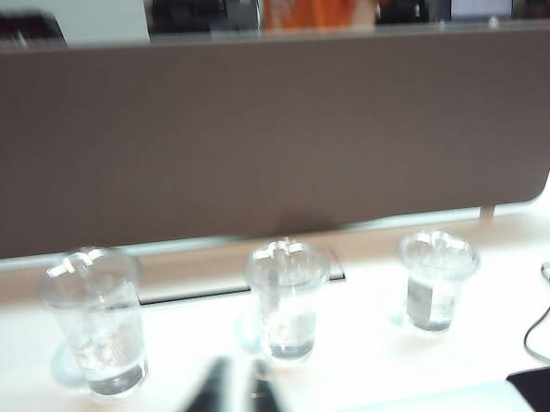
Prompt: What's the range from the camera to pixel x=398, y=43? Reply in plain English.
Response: Seen from the camera, pixel x=398, y=43 lies at a depth of 61.4 centimeters.

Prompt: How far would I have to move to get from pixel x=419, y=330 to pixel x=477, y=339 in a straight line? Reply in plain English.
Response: A string stretched from pixel x=419, y=330 to pixel x=477, y=339 would measure 7.1 centimeters.

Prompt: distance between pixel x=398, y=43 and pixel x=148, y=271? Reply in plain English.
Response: Measured in 3D, the distance from pixel x=398, y=43 to pixel x=148, y=271 is 52.1 centimeters.

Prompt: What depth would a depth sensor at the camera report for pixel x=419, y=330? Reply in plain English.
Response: The photo places pixel x=419, y=330 at a depth of 53.5 centimeters.

